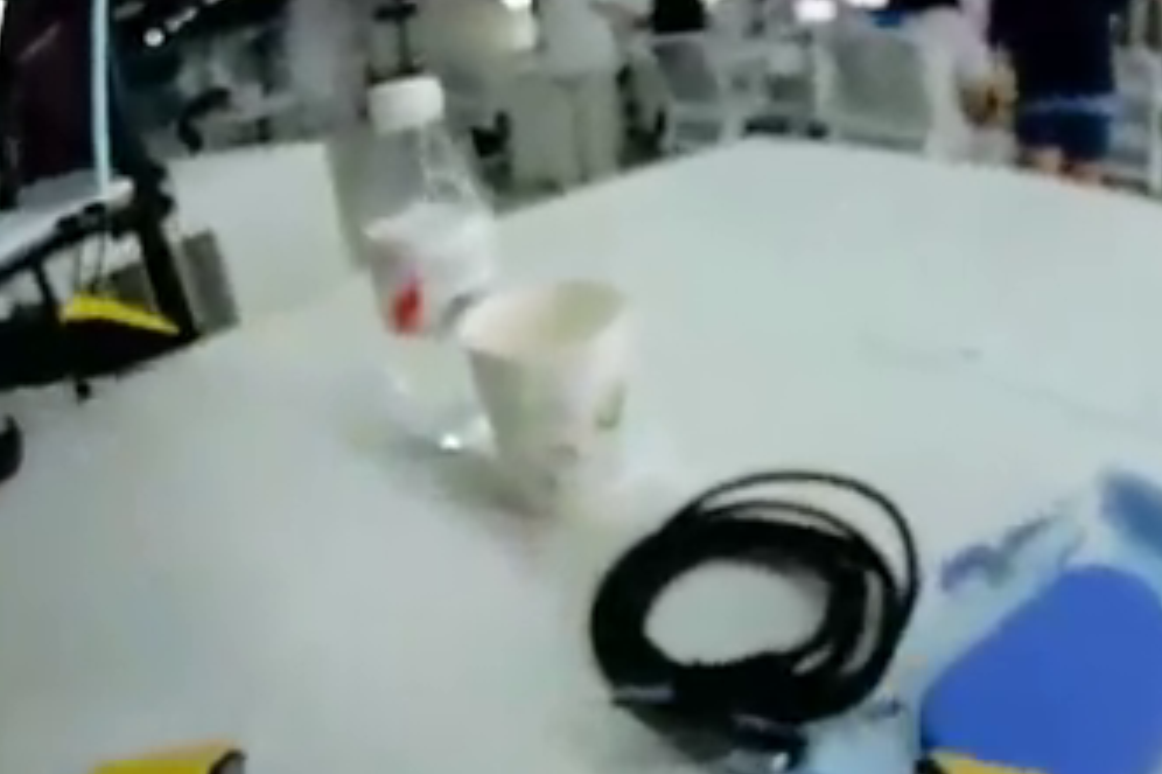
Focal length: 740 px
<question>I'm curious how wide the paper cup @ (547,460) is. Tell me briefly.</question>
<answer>Close to 5.6 centimetres.</answer>
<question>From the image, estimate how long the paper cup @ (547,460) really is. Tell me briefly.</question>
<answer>9.4 centimetres, roughly.</answer>
